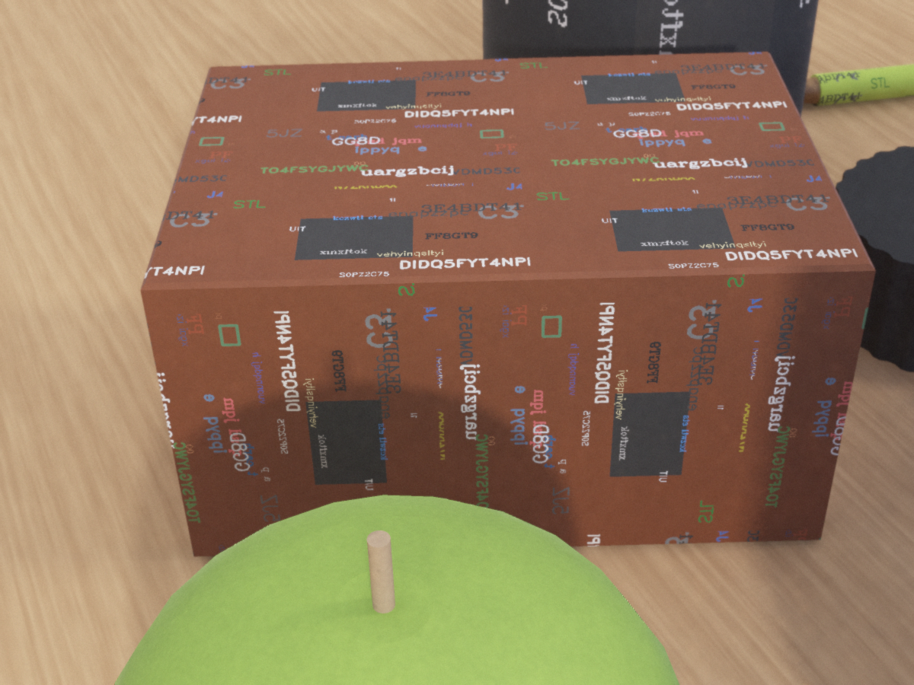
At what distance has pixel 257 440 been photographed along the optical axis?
0.752ft

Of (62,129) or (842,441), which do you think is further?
(62,129)

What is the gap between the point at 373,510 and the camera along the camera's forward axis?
0.531 feet

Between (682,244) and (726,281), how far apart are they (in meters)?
0.010

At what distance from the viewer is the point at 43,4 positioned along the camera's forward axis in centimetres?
46.3

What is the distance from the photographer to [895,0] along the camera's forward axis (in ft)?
1.475

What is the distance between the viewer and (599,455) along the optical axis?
0.763 ft

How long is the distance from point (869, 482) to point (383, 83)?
0.411 feet

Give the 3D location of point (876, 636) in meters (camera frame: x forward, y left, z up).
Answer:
(0.229, -0.073, -0.051)

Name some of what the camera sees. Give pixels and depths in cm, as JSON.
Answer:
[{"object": "box", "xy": [508, 297], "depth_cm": 21.2}]

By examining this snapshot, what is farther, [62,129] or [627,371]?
[62,129]

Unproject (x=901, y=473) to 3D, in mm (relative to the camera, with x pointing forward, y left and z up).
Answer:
(262, -88, -26)

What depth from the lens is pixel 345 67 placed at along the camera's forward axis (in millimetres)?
272

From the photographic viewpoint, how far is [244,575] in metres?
0.154

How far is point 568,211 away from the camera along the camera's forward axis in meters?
0.225

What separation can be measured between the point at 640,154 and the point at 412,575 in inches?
4.59

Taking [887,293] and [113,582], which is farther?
[887,293]

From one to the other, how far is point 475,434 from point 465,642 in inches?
3.52
